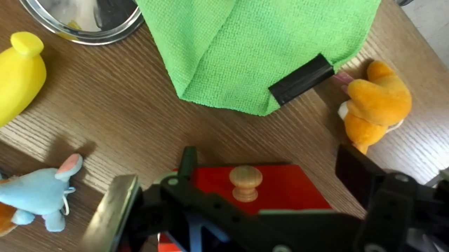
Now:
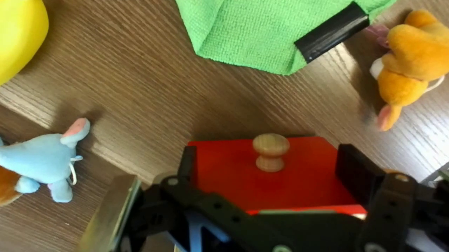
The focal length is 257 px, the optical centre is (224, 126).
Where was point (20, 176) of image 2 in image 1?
[16, 209]
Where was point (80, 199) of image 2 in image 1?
[72, 226]
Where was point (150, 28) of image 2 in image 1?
[138, 75]
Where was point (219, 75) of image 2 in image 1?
[201, 115]
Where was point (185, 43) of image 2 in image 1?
[170, 88]
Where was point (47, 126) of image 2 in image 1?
[43, 160]
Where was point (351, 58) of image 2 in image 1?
[320, 100]
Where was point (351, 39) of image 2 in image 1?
[319, 85]
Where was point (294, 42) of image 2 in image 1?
[268, 88]
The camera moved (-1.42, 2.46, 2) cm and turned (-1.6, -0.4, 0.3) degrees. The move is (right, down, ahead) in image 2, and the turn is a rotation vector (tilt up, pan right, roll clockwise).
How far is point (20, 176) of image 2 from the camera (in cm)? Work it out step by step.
Match in image 1: (16, 209)
Lens distortion: small
With the camera's turn undone = (16, 209) rotated by (1.6, 0.4, -0.3) degrees = (21, 202)
Parallax in y = 202 - 176 = 26 px
Pixels from centre = 202 - 126 = 76 px
Depth = (focal length * move down - pixels from centre * move ahead) / parallax = (257 * 2.46 - 76 * 2) / 26 = (632.22 - 152) / 26 = 480.22 / 26 = 18.5 cm
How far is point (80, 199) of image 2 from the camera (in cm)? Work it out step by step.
Match in image 1: (72, 226)
Lens distortion: small
With the camera's turn undone = (72, 226) rotated by (1.6, 0.4, -0.3) degrees = (76, 218)
Parallax in y = 218 - 199 = 19 px
Pixels from centre = 218 - 126 = 92 px
Depth = (focal length * move down - pixels from centre * move ahead) / parallax = (257 * 2.46 - 92 * 2) / 19 = (632.22 - 184) / 19 = 448.22 / 19 = 23.6 cm
